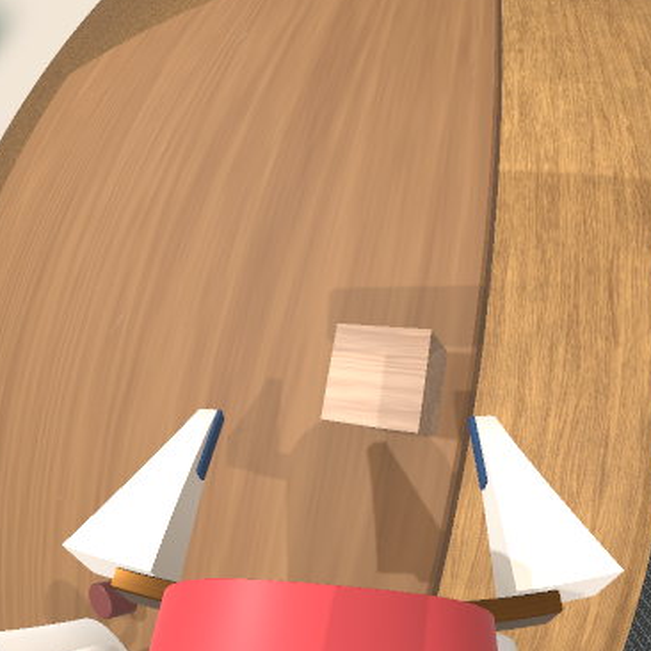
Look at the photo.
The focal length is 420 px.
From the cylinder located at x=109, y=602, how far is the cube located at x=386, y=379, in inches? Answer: 8.6
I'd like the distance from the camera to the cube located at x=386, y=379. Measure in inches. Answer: 5.9
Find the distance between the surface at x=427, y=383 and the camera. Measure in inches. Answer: 5.9
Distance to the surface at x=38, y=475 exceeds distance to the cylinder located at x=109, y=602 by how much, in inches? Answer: 3.6
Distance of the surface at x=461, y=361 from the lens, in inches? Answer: 7.0
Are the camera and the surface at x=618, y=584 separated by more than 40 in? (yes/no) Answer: No
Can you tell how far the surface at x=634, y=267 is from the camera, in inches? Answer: 27.5
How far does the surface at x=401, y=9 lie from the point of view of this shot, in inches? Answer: 10.5
